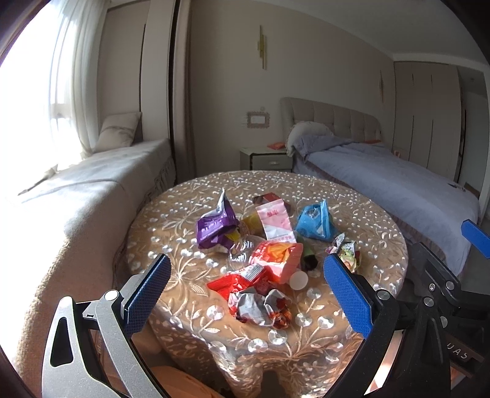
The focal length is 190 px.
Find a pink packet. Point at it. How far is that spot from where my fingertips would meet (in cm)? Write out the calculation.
Where the fingertips would meet: pixel (245, 254), depth ≈ 13.1 cm
Pink packet: pixel (276, 223), depth ≈ 31.3 cm
Ahead = object depth - fingertip depth = 31.3 - 13.1 = 18.2 cm
Right of the fingertips ≈ 5.1 cm
Down from the fingertips ≈ -0.3 cm
Straight-line distance = sqrt(ahead^2 + right^2 + down^2) = sqrt(18.2^2 + 5.1^2 + (-0.3)^2) = 18.9 cm
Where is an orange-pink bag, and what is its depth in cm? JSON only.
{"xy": [277, 257], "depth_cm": 24.7}
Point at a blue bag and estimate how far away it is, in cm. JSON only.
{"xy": [315, 222], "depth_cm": 35.7}
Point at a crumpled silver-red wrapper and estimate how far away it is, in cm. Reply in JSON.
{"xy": [260, 308], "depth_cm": 19.5}
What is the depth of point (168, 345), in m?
0.208
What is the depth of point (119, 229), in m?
0.359
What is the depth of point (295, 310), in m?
0.229
